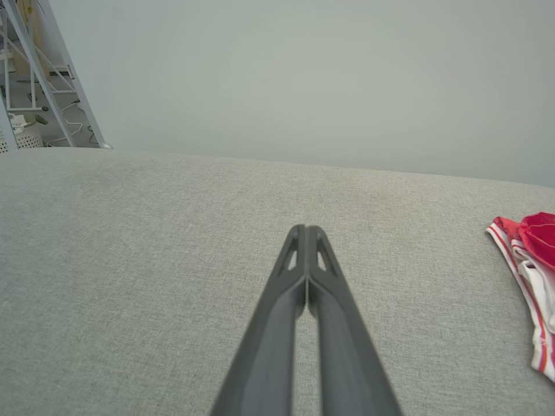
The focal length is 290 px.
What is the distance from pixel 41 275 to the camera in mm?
275

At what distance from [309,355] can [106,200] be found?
31.5 centimetres

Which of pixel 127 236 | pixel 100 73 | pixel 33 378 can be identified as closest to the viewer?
pixel 33 378

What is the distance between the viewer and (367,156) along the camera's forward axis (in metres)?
0.635

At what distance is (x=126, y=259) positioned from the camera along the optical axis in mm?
285

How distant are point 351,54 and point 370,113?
0.121 m

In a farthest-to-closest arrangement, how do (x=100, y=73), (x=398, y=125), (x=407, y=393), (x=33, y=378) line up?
(x=100, y=73)
(x=398, y=125)
(x=33, y=378)
(x=407, y=393)

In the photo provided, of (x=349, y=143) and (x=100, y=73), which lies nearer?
(x=349, y=143)

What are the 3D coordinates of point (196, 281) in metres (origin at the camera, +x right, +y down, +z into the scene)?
(-0.072, 0.066, 0.258)

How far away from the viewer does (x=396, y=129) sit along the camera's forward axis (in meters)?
0.579

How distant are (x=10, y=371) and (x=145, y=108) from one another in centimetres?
65.4

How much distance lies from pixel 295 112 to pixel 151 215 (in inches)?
15.91

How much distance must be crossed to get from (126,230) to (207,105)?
0.444 meters

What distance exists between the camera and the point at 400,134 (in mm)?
584

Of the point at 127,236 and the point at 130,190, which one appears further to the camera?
the point at 130,190

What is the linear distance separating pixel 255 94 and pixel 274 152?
0.140 m

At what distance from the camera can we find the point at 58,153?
0.530 meters

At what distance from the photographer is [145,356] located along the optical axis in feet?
0.690

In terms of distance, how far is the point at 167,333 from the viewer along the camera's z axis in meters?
0.222

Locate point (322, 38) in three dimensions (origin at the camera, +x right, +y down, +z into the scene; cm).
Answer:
(8.3, -31.7, 52.1)

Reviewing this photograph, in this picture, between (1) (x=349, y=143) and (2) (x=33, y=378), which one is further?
(1) (x=349, y=143)

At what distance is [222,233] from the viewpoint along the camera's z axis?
1.009 ft

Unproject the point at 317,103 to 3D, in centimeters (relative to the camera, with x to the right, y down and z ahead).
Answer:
(8.4, -22.2, 59.6)
